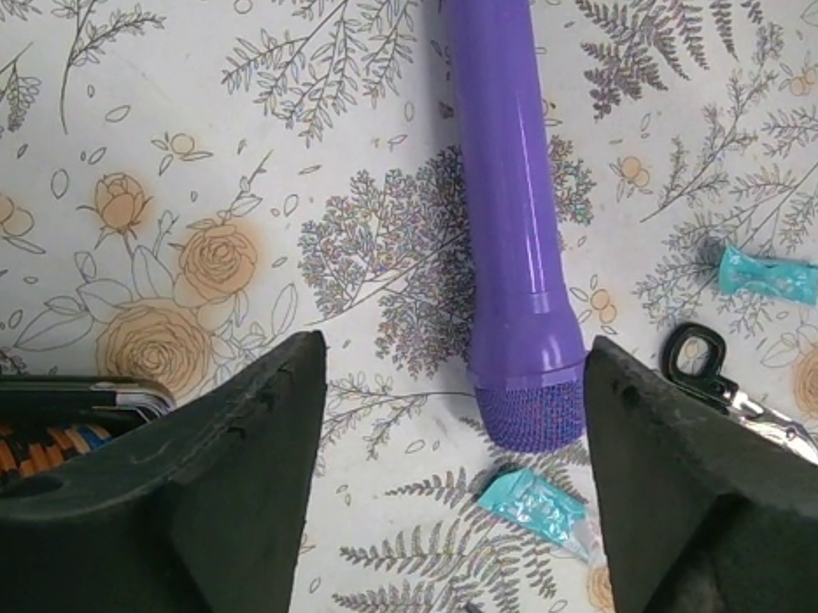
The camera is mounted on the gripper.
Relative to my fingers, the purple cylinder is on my right.
